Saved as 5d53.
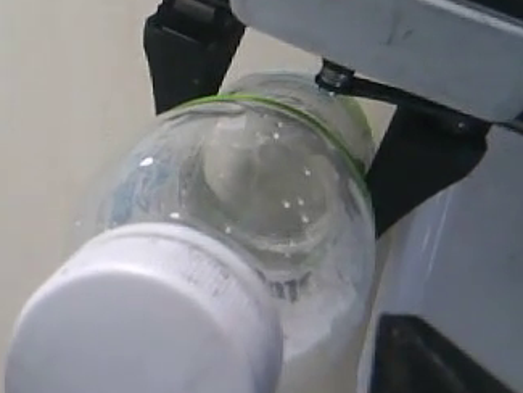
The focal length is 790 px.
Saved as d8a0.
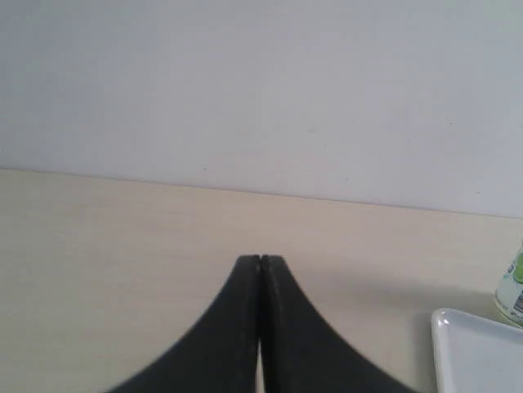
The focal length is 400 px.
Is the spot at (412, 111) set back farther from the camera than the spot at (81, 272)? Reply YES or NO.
YES
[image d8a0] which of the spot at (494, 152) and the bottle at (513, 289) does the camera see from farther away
the spot at (494, 152)
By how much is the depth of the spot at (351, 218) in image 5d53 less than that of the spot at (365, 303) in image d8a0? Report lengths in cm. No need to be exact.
31 centimetres
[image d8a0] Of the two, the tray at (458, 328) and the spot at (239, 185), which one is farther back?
the spot at (239, 185)
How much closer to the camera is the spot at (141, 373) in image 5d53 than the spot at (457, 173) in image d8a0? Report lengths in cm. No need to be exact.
63 centimetres
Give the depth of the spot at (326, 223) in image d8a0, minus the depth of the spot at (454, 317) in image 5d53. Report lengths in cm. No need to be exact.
33 centimetres
